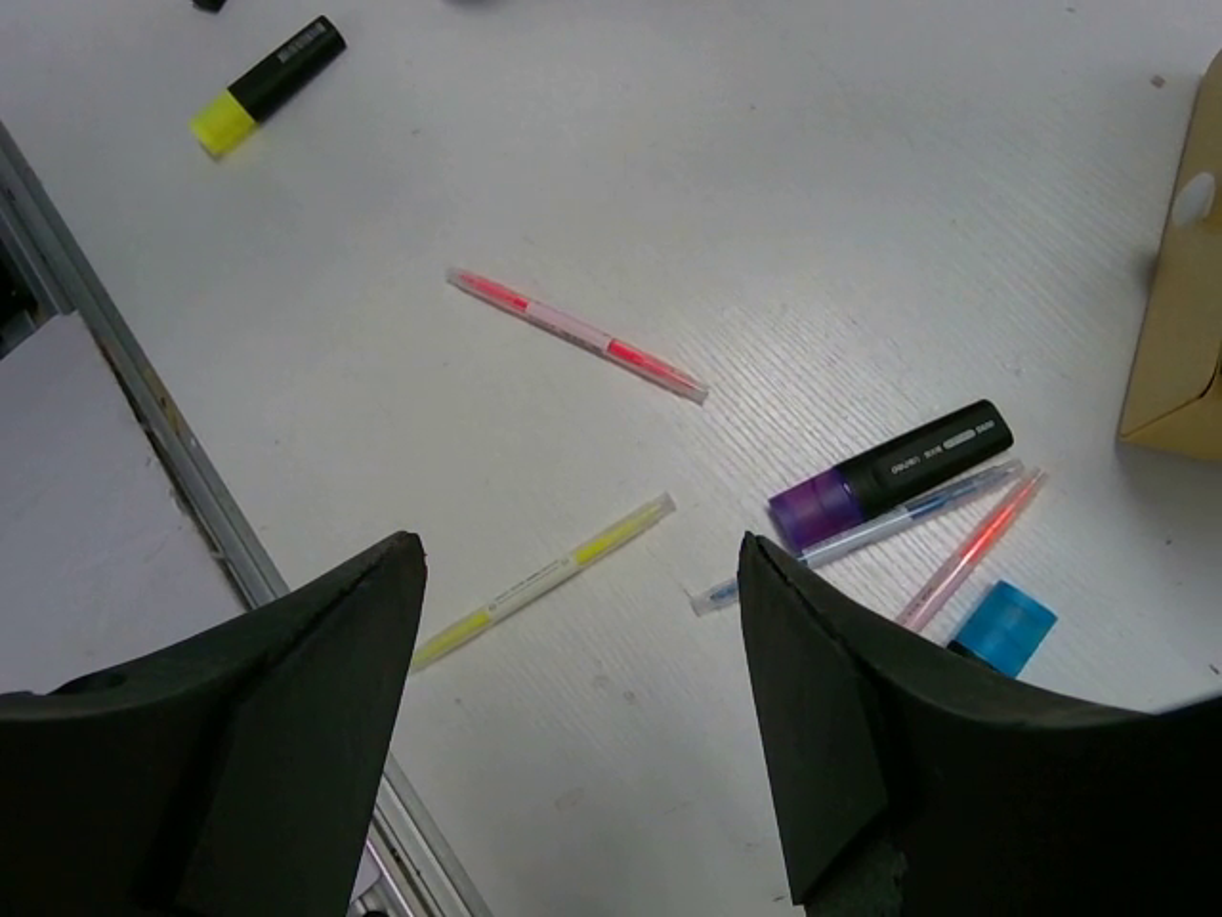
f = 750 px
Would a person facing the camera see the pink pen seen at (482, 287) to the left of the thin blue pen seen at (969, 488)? no
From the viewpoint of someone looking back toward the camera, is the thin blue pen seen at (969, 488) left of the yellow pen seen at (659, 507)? yes
